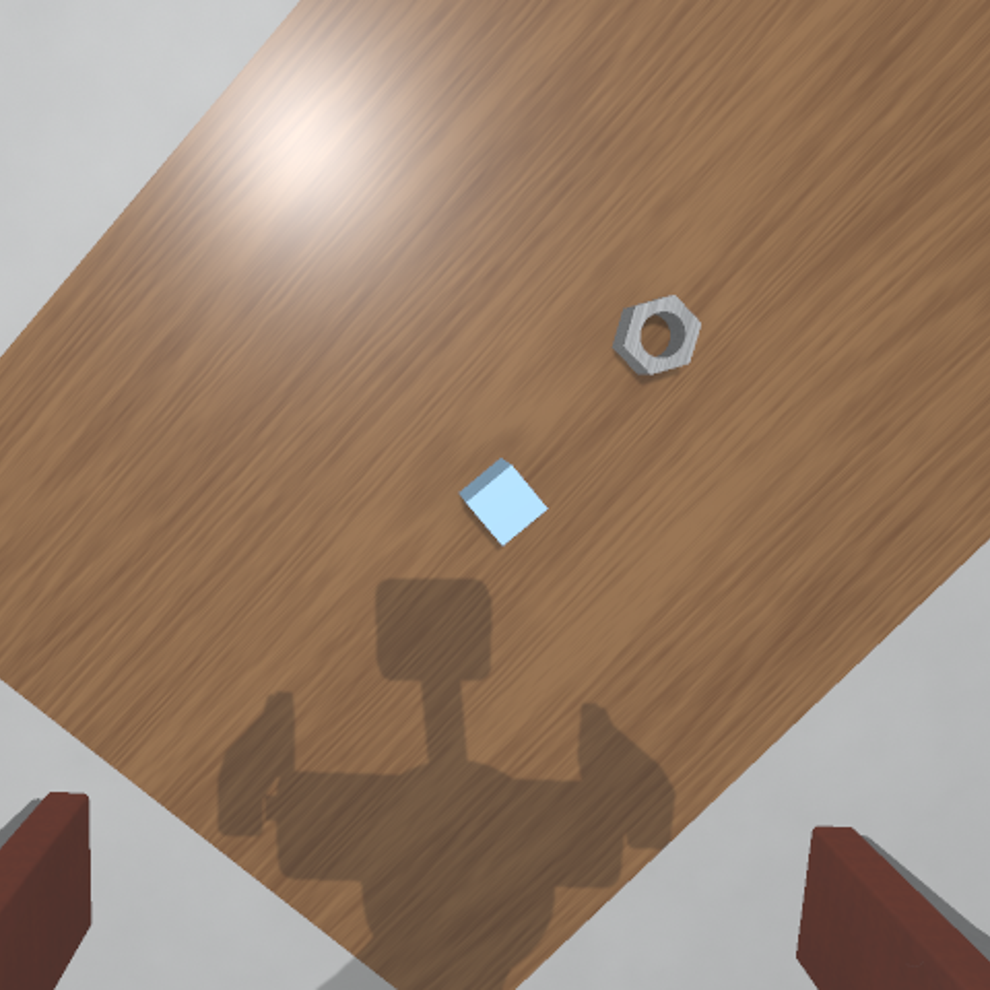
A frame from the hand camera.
Query: Identify the one nearer the gripper fingertips: the nut or the block.
Result: The block.
Query: lateral offset of point (265, 374) from the gripper fingers?
Result: 59 mm to the left.
Query: Is the gripper more to the left than point (194, 859) is? Yes or no?
Result: No.
Query: how far forward along the tool axis is point (743, 178) relative to the finger tips
Result: About 190 mm.
Query: Sideways move to line up with point (743, 178), please.
Result: 121 mm to the right.
